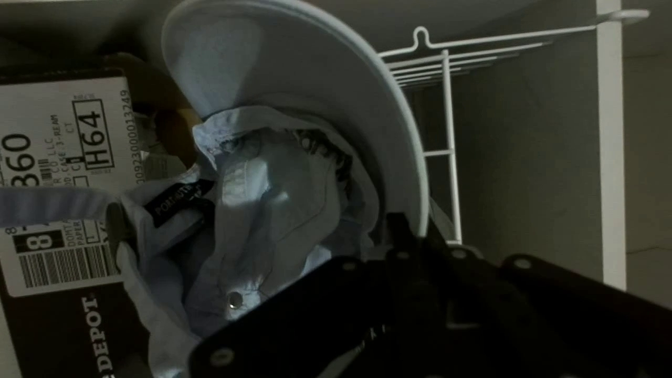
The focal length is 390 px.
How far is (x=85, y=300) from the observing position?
0.198m

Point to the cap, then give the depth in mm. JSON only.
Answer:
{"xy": [284, 195], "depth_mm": 197}

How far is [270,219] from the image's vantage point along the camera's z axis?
0.195 meters

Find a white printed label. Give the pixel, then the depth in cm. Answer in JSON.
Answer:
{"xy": [69, 174], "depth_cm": 18.7}

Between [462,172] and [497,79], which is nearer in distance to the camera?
[497,79]

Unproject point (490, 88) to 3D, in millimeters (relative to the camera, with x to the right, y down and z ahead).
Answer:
(145, -98, 368)

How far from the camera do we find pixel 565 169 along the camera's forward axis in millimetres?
289

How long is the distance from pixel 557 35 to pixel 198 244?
272mm

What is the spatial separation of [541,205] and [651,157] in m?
0.439

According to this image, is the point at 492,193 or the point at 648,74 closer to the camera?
the point at 492,193

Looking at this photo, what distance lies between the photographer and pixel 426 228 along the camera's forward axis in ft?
0.483

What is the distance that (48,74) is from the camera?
0.178m

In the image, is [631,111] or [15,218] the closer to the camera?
[15,218]

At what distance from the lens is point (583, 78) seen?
265mm

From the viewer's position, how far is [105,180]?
191 mm

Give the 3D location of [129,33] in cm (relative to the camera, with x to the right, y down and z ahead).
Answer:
(-13.0, -9.9, 24.1)

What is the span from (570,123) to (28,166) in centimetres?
33.4

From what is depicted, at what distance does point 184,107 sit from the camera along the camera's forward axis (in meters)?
0.460

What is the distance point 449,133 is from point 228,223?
12.4 centimetres
